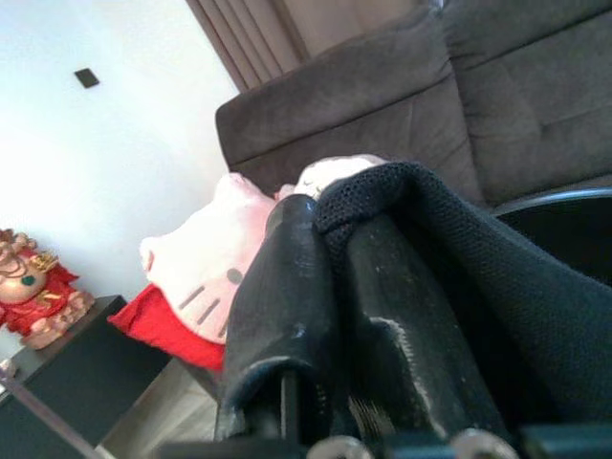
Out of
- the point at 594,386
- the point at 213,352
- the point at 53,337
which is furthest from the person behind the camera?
the point at 53,337

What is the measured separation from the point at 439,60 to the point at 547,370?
0.942m

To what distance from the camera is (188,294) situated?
32.46 inches

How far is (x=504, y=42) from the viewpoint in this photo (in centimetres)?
81.0

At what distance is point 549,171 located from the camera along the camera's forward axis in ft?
2.598

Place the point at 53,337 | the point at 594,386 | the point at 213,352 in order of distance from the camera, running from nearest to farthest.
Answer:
1. the point at 594,386
2. the point at 213,352
3. the point at 53,337

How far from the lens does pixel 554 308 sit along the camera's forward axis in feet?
0.216

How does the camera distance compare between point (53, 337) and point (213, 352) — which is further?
point (53, 337)

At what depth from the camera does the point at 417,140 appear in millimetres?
917

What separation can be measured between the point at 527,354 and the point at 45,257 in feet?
5.204

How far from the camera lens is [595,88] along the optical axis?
719 mm

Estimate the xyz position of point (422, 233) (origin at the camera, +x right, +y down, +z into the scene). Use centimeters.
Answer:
(2.3, 0.2, 7.5)

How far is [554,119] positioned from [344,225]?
87.9 centimetres

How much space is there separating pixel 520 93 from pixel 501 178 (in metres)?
0.179

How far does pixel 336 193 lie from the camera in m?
0.071

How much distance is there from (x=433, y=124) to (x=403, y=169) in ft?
2.950

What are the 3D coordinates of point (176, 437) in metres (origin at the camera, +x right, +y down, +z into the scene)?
(-0.466, 0.771, 1.387)

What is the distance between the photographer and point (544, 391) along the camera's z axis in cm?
7.0

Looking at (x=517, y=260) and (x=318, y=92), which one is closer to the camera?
(x=517, y=260)

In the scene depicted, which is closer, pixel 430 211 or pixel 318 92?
pixel 430 211

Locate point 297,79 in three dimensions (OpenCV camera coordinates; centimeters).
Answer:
(-2.1, -40.0, 106.9)

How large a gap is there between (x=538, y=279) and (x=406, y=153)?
35.64 inches

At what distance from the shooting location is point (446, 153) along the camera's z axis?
0.895m
